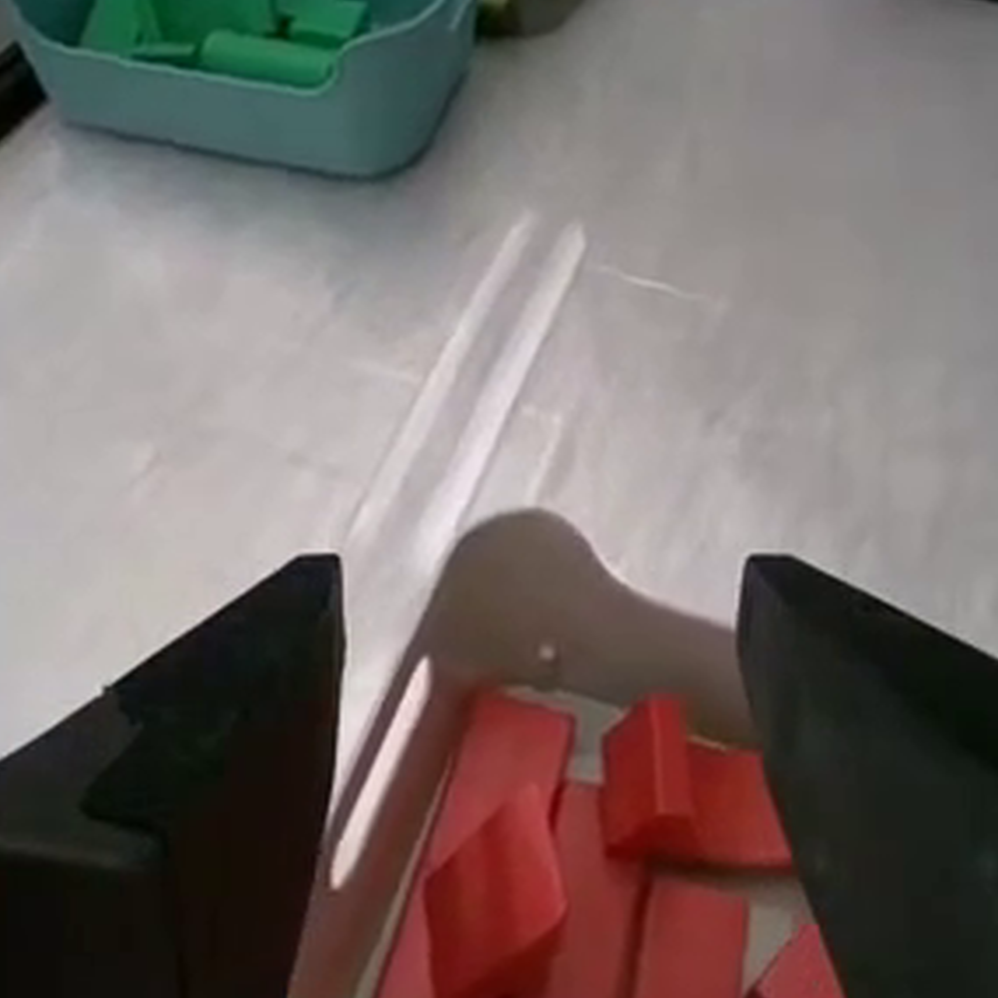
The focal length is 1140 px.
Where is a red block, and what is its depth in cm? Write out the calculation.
Pixel: (698, 915)
Edges: (639, 956), (740, 965)
Span in pixels = sqrt((740 - 639)^2 + (965 - 956)^2) = 101 px
Actual span: about 2.5 cm
Depth = focal length * actual span / span in pixels = 1140 * 2.5 / 101 = 28.2 cm
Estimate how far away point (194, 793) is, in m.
0.063
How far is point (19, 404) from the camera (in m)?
0.426
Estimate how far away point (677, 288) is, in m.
0.461
